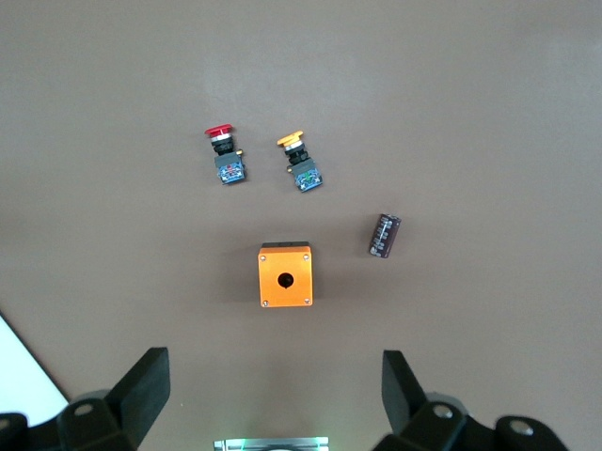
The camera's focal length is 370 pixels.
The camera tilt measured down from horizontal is 78 degrees.
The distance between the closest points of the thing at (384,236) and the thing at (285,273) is 91 millimeters.
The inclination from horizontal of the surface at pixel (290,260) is 3 degrees.
